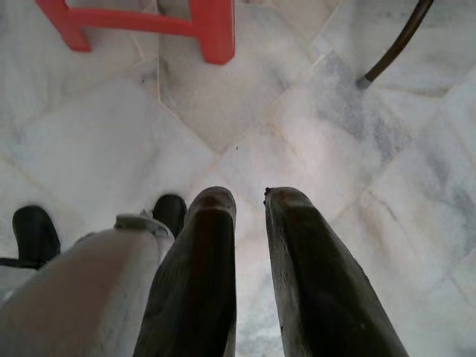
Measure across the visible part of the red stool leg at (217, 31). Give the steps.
Actual size: about 6.8 cm
Edges: (195, 32), (233, 31)
Size in the image = sqrt((233 - 195)^2 + (32 - 31)^2) = 38 px
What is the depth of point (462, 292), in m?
0.680
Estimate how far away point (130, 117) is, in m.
0.614
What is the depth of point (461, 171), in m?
0.674
